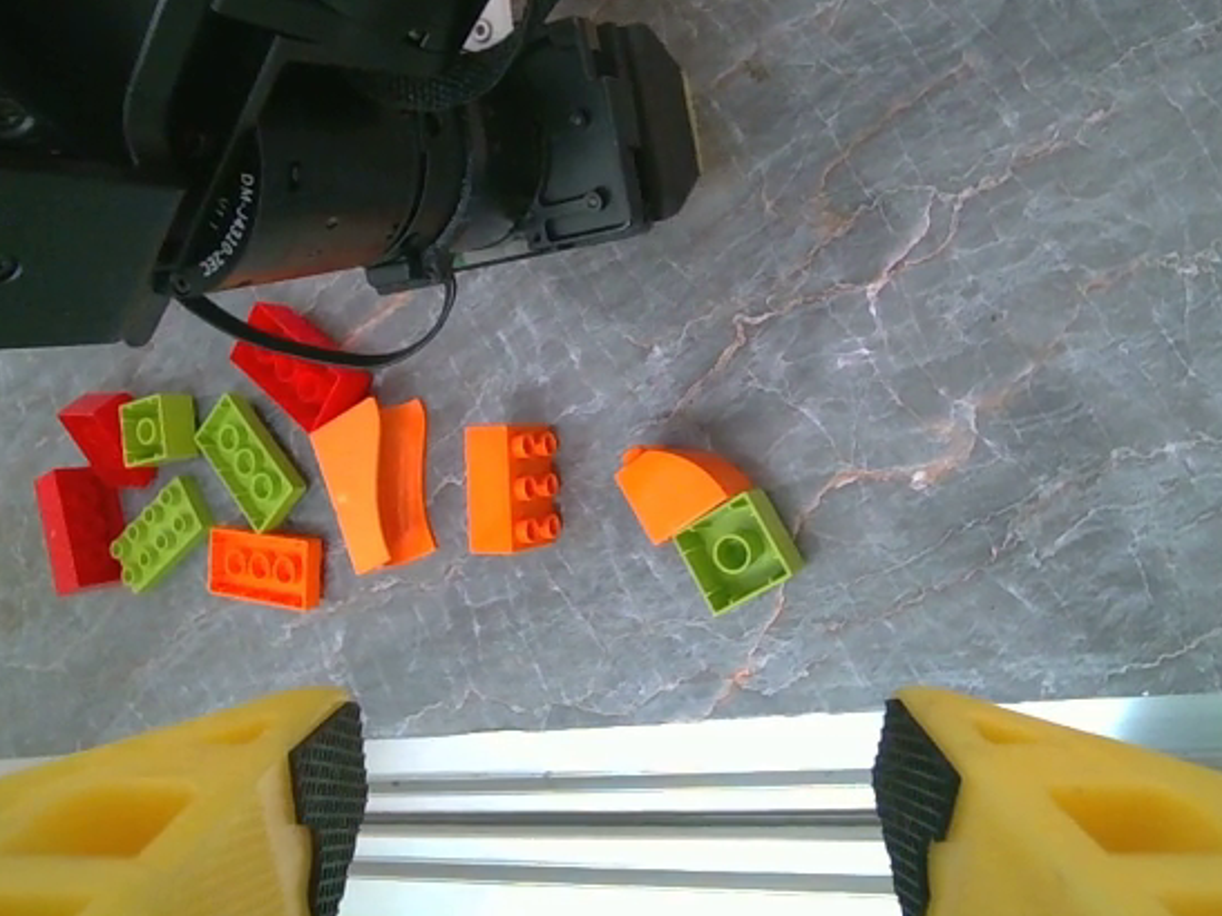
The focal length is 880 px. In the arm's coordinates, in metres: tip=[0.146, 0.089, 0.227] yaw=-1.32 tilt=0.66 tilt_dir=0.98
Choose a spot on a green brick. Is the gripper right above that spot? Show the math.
Green brick: pixel (742, 550)
Going straight down, the gripper lands at: (923, 518)
Gap right in the image ≈ -0.056 m
Gap up in the image ≈ -0.012 m
Image right, in the arm's axes = (cos(yaw), sin(yaw)) = (cos(-1.32), sin(-1.32)) = (0.248, -0.969)
Image up, in the arm's axes = (-sin(yaw), cos(yaw)) = (0.969, 0.248)
Move = gap right × image right + gap up × image up = -0.056 × (0.248, -0.969) + (-0.012) × (0.969, 0.248) = (-0.026, 0.051) m
Goal = tip + move = (0.146, 0.089) + (-0.026, 0.051) = (0.120, 0.140) m
Length of the move = √((-0.026)² + 0.051²) = 0.057 m
Lined up (within 0.02 m)? 0.057 ≥ 0.02, so no
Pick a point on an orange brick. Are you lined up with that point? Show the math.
Orange brick: pixel (512, 483)
Going straight down, the gripper lands at: (923, 518)
Gap right in the image ≈ -0.141 m
Gap up in the image ≈ 0.009 m
Image right, in the arm's axes = (cos(yaw), sin(yaw)) = (cos(-1.32), sin(-1.32)) = (0.248, -0.969)
Image up, in the arm's axes = (-sin(yaw), cos(yaw)) = (0.969, 0.248)
Move = gap right × image right + gap up × image up = -0.141 × (0.248, -0.969) + 0.009 × (0.969, 0.248) = (-0.026, 0.139) m
Goal = tip + move = (0.146, 0.089) + (-0.026, 0.139) = (0.120, 0.228) m
Length of the move = √((-0.026)² + 0.139²) = 0.141 m
Lined up (within 0.02 m)? 0.141 ≥ 0.02, so no
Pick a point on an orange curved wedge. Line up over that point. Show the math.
Orange curved wedge: pixel (673, 488)
Going straight down, the gripper lands at: (923, 518)
Gap right in the image ≈ -0.075 m
Gap up in the image ≈ 0.010 m
Image right, in the arm's axes = (cos(yaw), sin(yaw)) = (cos(-1.32), sin(-1.32)) = (0.248, -0.969)
Image up, in the arm's axes = (-sin(yaw), cos(yaw)) = (0.969, 0.248)
Move = gap right × image right + gap up × image up = -0.075 × (0.248, -0.969) + 0.010 × (0.969, 0.248) = (-0.009, 0.075) m
Goal = tip + move = (0.146, 0.089) + (-0.009, 0.075) = (0.137, 0.164) m
Length of the move = √((-0.009)² + 0.075²) = 0.076 m
Lined up before the move (within 0.02 m)? 0.076 ≥ 0.02, so no
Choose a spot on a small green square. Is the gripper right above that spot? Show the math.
Small green square: pixel (155, 425)
Going straight down, the gripper lands at: (923, 518)
Gap right in the image ≈ -0.356 m
Gap up in the image ≈ 0.030 m
Image right, in the arm's axes = (cos(yaw), sin(yaw)) = (cos(-1.32), sin(-1.32)) = (0.248, -0.969)
Image up, in the arm's axes = (-sin(yaw), cos(yaw)) = (0.969, 0.248)
Move = gap right × image right + gap up × image up = -0.356 × (0.248, -0.969) + 0.030 × (0.969, 0.248) = (-0.059, 0.352) m
Goal = tip + move = (0.146, 0.089) + (-0.059, 0.352) = (0.087, 0.441) m
Length of the move = √((-0.059)² + 0.352²) = 0.357 m
Lined up (within 0.02 m)? 0.357 ≥ 0.02, so no
